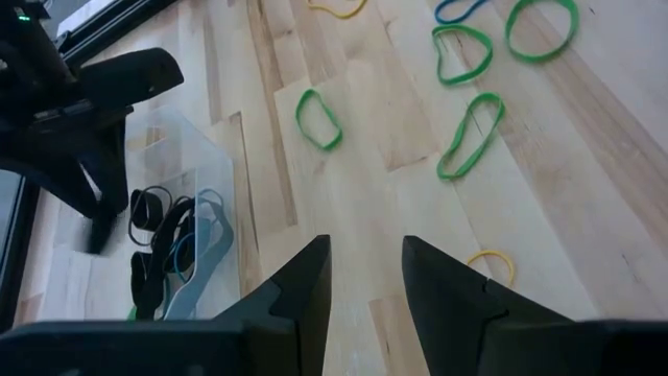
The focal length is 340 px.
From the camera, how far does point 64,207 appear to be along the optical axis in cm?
45.6

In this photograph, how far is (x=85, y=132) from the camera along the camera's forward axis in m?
0.217

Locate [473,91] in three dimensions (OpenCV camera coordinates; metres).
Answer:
(0.110, -0.080, 0.272)

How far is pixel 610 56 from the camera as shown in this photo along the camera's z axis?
9.36 inches

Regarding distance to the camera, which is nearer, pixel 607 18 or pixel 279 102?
pixel 607 18

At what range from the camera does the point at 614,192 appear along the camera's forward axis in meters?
0.210

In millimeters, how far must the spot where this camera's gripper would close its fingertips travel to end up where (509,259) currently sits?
154

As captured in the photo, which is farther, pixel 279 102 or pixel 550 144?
pixel 279 102

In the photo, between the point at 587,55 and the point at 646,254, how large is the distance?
0.145 meters

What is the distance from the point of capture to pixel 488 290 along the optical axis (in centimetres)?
6.9

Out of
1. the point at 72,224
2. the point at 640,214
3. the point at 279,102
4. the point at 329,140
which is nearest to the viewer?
the point at 640,214

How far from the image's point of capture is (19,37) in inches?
7.87

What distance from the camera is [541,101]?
0.811 ft

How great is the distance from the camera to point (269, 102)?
1.186 ft

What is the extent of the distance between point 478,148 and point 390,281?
11.9 centimetres

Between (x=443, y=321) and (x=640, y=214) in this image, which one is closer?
(x=443, y=321)

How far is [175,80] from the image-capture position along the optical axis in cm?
23.6

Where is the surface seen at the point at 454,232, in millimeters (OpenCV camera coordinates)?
(84, 29, 241)

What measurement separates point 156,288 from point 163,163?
0.158m

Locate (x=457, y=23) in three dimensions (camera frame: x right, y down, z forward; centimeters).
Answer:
(10.8, -14.9, 29.9)

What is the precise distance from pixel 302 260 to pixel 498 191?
0.197m

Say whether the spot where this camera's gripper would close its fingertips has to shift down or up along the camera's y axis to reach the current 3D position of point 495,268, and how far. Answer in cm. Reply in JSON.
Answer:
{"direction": "down", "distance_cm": 3.2}

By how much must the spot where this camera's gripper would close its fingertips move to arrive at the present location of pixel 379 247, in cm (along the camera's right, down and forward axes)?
(2.3, 2.4, 15.1)

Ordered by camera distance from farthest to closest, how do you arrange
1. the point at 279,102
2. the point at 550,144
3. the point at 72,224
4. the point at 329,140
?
the point at 72,224 → the point at 279,102 → the point at 329,140 → the point at 550,144

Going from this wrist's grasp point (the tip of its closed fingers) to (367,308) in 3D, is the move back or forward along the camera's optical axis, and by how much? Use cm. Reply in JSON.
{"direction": "forward", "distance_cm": 13.8}

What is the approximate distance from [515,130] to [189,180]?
1.053 feet

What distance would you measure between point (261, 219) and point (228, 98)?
0.541 feet
